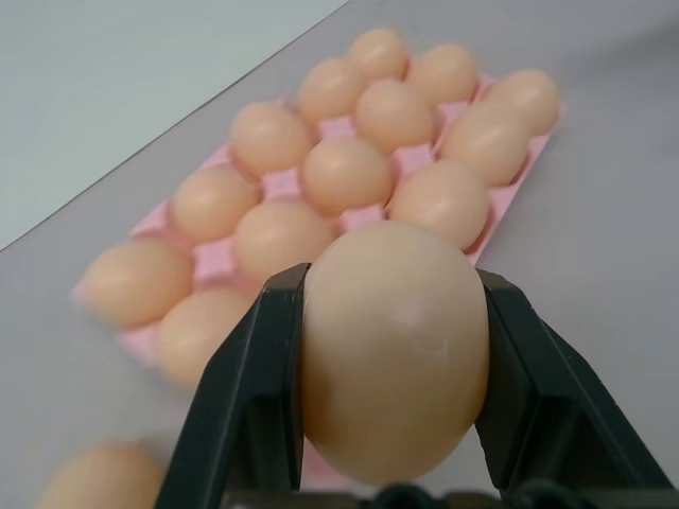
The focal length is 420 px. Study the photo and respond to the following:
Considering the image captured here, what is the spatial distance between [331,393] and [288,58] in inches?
11.98

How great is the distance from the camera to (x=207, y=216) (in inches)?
6.86

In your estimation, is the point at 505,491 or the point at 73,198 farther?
the point at 73,198

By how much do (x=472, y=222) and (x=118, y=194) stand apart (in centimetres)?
20.0

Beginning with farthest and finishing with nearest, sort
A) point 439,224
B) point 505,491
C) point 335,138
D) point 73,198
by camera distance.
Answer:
point 73,198, point 335,138, point 439,224, point 505,491

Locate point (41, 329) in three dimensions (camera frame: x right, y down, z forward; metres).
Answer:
(-0.140, 0.034, 0.193)

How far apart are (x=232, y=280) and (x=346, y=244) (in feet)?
0.302

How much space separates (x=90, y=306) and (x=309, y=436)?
12.2 cm

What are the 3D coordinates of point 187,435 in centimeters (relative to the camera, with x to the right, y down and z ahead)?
(-2.3, 2.6, 6.1)

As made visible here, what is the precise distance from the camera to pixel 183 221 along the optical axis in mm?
175

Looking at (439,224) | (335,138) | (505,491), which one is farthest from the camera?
(335,138)

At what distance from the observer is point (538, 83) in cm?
21.5

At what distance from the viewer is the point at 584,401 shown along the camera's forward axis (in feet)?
0.205

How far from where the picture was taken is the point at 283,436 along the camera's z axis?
62 millimetres

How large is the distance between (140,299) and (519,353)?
0.454ft

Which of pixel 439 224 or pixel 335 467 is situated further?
pixel 439 224

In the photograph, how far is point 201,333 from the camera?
0.142 meters

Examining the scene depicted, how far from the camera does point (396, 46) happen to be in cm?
24.6

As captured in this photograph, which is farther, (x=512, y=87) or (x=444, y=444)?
(x=512, y=87)

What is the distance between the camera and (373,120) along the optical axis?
0.201 metres

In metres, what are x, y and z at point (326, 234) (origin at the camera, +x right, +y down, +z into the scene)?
(-0.006, -0.009, 0.171)

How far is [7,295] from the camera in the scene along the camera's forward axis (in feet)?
0.674
